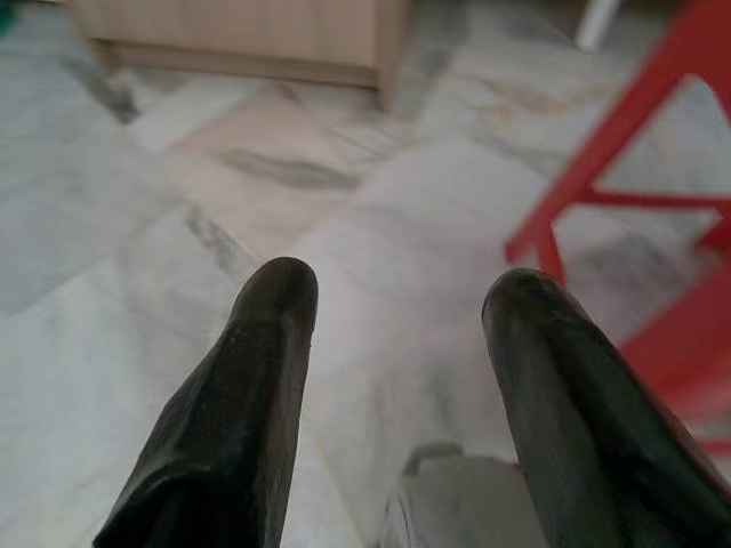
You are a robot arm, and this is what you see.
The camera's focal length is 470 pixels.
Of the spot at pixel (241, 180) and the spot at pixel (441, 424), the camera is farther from the spot at pixel (241, 180).
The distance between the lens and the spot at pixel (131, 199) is 796 millimetres.
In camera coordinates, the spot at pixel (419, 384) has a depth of 620 millimetres.
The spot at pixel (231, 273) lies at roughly 714 millimetres from the camera.
